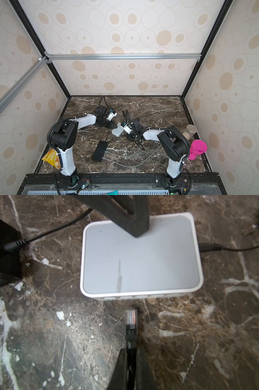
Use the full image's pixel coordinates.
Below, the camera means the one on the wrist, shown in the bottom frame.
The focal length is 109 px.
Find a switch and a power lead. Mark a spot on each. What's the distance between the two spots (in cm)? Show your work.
Switch: at (141, 259), depth ≈ 9.6 cm
Power lead: at (220, 248), depth ≈ 11.3 cm
Gap across the image ≈ 8.5 cm
Depth gap = 11.3 - 9.6 = 1.7 cm
Total distance = √(gap across the image² + depth gap²) = √(8.5² + 1.7²) = 8.7 cm
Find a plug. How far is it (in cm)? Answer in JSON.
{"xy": [130, 317], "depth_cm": 9.9}
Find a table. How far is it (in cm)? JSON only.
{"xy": [195, 338], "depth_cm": 10.0}
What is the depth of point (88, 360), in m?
0.104
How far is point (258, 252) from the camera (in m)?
0.110
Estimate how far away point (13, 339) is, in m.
0.114
